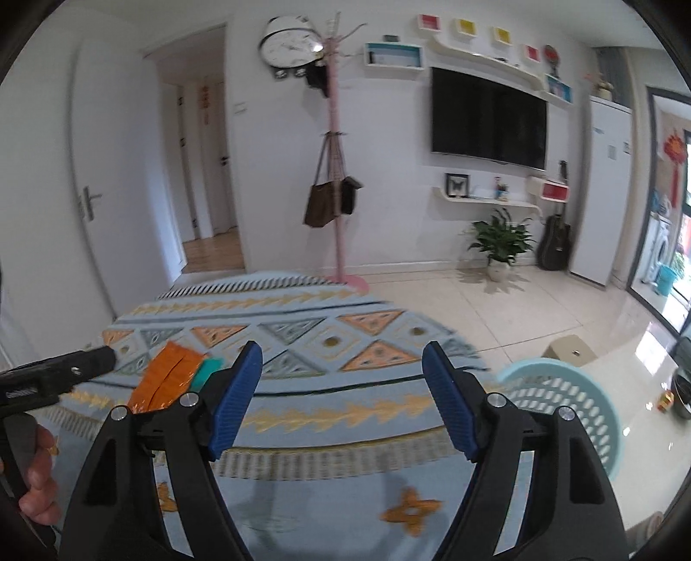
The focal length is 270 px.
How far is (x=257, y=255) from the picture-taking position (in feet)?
6.193

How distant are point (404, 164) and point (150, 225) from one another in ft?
6.435

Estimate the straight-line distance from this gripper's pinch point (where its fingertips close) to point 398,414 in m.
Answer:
0.121

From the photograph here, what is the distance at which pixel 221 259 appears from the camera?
93.73 inches

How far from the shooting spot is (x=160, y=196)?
5.929ft

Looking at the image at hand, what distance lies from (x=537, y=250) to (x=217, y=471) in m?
2.676

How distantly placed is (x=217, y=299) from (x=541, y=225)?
2523mm

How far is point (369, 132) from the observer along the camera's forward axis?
151.2cm

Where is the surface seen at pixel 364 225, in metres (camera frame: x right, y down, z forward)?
(0.136, -0.384, 1.814)

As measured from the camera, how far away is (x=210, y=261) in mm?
2357

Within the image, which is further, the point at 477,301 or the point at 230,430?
the point at 477,301

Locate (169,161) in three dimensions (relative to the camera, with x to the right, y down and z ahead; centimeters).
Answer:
(-203.4, -139.0, 236.3)

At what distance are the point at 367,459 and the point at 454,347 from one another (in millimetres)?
162

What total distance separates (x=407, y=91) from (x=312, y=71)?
634mm

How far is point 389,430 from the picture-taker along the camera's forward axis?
0.195m

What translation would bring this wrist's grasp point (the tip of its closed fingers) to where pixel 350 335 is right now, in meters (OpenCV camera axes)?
(0.006, 0.025, 0.171)

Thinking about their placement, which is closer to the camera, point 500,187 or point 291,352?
point 291,352

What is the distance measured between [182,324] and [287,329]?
0.161 m

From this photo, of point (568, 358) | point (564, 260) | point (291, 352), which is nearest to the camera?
point (291, 352)

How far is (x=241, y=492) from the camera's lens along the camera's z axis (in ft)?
0.472

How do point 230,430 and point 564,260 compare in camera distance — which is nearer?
point 230,430

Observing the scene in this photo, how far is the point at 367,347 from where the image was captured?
0.283m

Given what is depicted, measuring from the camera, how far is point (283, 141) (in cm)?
152.2

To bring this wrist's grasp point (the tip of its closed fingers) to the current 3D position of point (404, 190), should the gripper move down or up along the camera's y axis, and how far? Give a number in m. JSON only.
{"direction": "up", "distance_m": 0.652}

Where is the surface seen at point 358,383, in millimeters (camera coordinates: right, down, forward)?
(13, 98, 241)

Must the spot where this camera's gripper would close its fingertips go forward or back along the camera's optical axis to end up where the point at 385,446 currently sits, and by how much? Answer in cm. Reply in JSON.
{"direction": "forward", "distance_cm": 5.3}

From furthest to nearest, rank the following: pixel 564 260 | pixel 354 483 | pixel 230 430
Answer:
pixel 564 260, pixel 354 483, pixel 230 430
